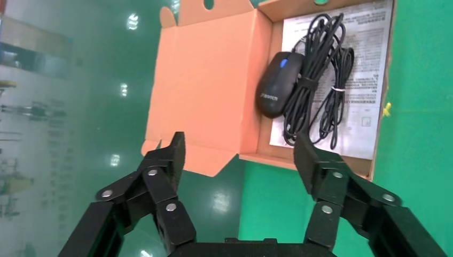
Prompt: Give an estimate of the overall length of the black mouse.
a: 5.2 cm
b: 9.8 cm
Response: b

Prompt: How far from the camera would you say the black mouse is?
a: 59.3 cm
b: 103.0 cm
c: 34.1 cm
d: 179.0 cm
Response: c

